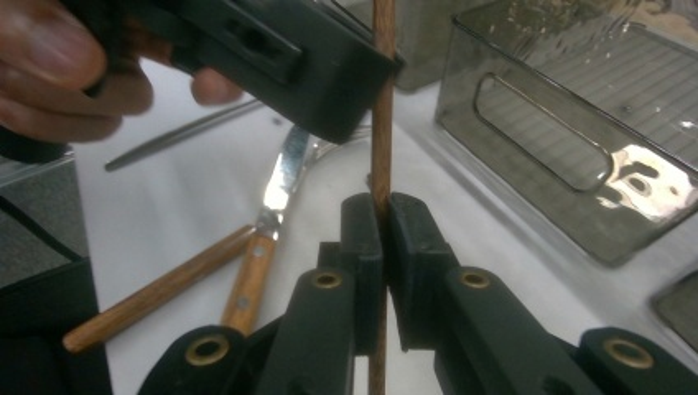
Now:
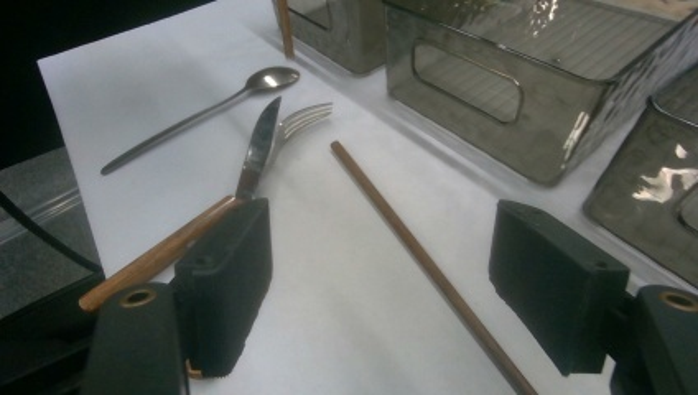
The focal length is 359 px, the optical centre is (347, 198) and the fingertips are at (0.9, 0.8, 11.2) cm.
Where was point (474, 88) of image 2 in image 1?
[544, 138]
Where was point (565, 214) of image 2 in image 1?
[628, 305]
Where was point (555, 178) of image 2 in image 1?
[620, 258]
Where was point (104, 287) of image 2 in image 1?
[95, 325]
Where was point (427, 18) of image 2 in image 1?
[505, 55]
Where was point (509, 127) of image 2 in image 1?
[583, 197]
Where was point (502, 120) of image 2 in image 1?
[575, 188]
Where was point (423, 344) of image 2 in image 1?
out of view
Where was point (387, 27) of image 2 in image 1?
[451, 48]
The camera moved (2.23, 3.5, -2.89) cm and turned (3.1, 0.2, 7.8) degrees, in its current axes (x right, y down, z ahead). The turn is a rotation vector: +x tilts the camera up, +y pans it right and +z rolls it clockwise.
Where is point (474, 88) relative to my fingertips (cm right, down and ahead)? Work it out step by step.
In image 1: (544, 138)
Lens distortion: small
With the camera's turn undone = (544, 138) rotated by (-3.1, -0.2, -7.8) degrees = (532, 132)
Shift in x = 532 - 474 = 58 px
Pixels from centre = 532 - 347 = 185 px
Depth = (focal length * move right - pixels from centre * move ahead) / shift = (359 * 2.23 - 185 * (-2.89)) / 58 = (800.57 - (-534.65)) / 58 = 1335.22 / 58 = 23.0 cm
Right of the camera = (x - centre x) * depth / focal length = (474 - 347) * 23.0 / 359 = 8.1 cm
Down from the camera = (y - centre y) * depth / focal length = (88 - 198) * 23.0 / 359 = -7.0 cm
Offset = (right, down, depth) - fingertips = (8.1, -7.0, 23.0) - (0.9, 0.8, 11.2) = (7.2, -7.8, 11.8) cm
If I closed now, would that point be between the fingertips? no
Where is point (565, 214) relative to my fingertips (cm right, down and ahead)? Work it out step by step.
In image 1: (628, 305)
Lens distortion: small
With the camera's turn undone = (628, 305) rotated by (-3.1, -0.2, -7.8) degrees = (644, 286)
Shift in x = 644 - 565 = 79 px
Pixels from centre = 644 - 347 = 297 px
Depth = (focal length * move right - pixels from centre * move ahead) / shift = (359 * 2.23 - 297 * (-2.89)) / 79 = (800.57 - (-858.33)) / 79 = 1658.9 / 79 = 21.0 cm
Right of the camera ≈ 12.9 cm
Down from the camera ≈ 0.9 cm
Offset = (right, down, depth) - fingertips = (12.9, 0.9, 21.0) - (0.9, 0.8, 11.2) = (12.0, 0.1, 9.8) cm
If I closed now, would that point be between the fingertips? no
